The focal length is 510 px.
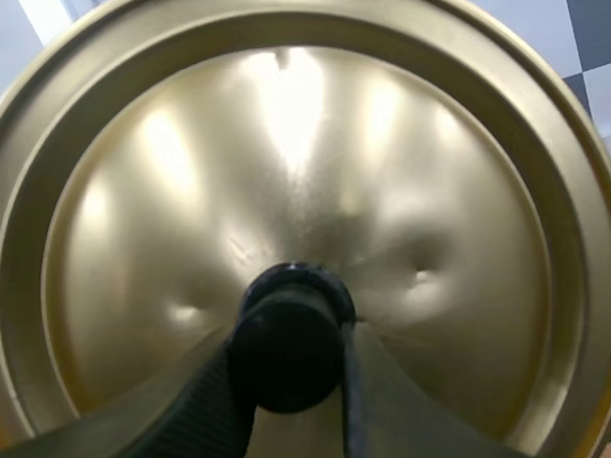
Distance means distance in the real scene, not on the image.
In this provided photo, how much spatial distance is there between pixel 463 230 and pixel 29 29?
12.966 feet

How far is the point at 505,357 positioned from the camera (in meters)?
0.147

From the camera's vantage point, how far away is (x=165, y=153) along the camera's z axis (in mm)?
156

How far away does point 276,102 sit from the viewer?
15.0 centimetres

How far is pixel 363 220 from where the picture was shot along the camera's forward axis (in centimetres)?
14.9

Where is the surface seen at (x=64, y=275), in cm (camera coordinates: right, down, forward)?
(-7.3, 1.4, 16.2)

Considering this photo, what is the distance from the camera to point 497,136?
0.144 m

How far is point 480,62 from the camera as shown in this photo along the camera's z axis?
0.138 m

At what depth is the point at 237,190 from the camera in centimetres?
15.3

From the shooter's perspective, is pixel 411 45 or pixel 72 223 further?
pixel 72 223

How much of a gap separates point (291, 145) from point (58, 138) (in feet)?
0.220

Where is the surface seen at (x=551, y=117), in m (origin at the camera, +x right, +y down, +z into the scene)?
(0.069, -0.031, 0.136)

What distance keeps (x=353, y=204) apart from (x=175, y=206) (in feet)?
0.174

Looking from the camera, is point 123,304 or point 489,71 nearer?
point 489,71

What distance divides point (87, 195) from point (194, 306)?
4.7 cm

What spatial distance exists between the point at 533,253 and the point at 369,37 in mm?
79

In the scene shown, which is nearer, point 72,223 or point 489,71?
point 489,71

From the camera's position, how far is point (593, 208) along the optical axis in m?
0.134

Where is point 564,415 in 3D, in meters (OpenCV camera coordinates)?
(0.074, 0.053, 0.139)

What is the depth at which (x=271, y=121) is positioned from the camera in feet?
0.494
